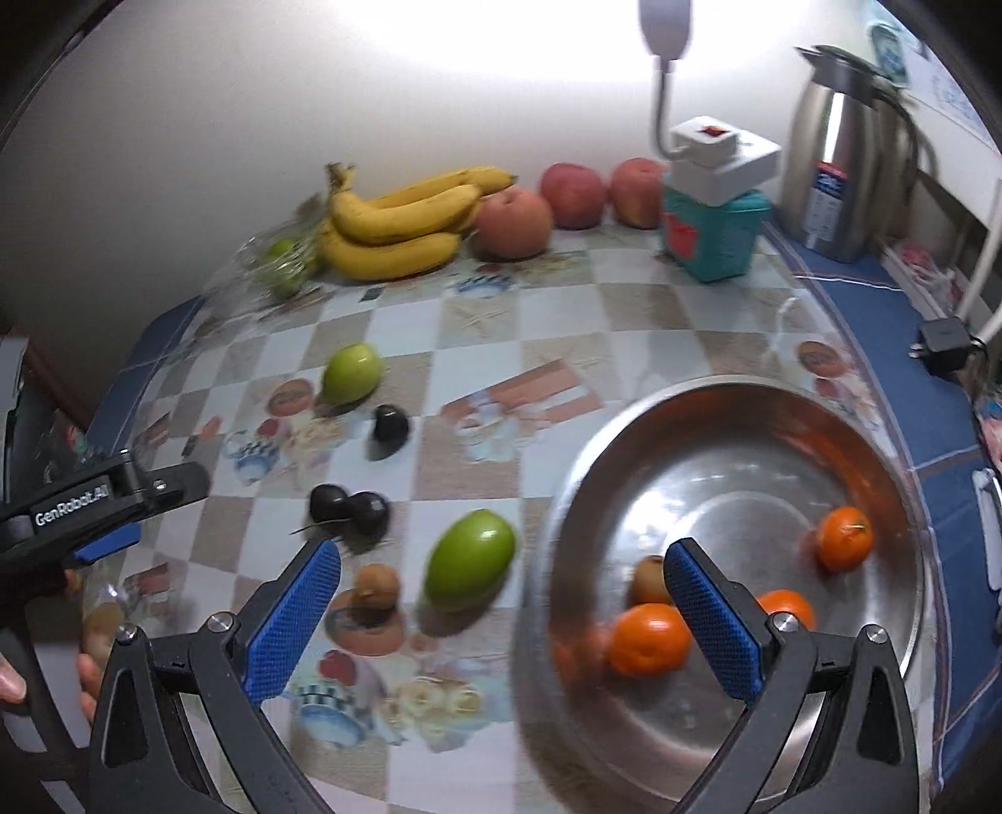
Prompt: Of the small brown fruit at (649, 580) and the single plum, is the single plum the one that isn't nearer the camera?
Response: Yes

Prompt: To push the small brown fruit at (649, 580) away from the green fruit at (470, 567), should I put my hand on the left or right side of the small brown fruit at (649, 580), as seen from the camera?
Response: Left

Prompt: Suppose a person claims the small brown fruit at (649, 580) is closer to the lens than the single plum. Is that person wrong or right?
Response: Right

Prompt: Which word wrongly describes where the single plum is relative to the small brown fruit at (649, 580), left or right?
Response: Right

